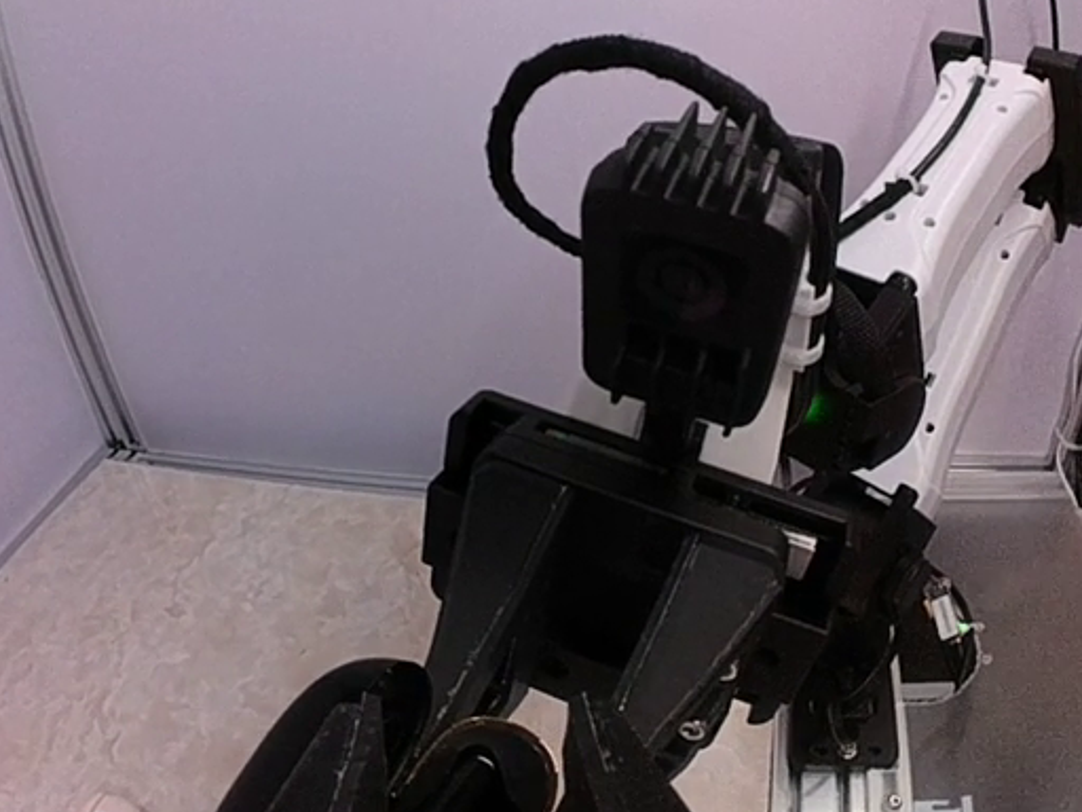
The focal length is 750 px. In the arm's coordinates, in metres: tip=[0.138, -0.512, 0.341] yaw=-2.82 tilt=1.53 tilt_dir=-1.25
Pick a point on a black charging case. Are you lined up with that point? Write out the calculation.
Black charging case: pixel (472, 794)
Where the gripper would land if it went straight down: (479, 762)
Gap right in the image ≈ -0.001 m
Gap up in the image ≈ -0.003 m
Image right, in the arm's axes = (cos(yaw), sin(yaw)) = (cos(-2.82), sin(-2.82)) = (-0.949, -0.316)
Image up, in the arm's axes = (-sin(yaw), cos(yaw)) = (0.316, -0.949)
Move = gap right × image right + gap up × image up = -0.001 × (-0.949, -0.316) + (-0.003) × (0.316, -0.949) = (0.000, 0.003) m
New position = tip + move = (0.138, -0.512) + (0.000, 0.003) = (0.138, -0.509) m
Distance to move = √(0.000² + 0.003²) = 0.003 m
Lined up (within 0.02 m)? 0.003 < 0.02, so yes
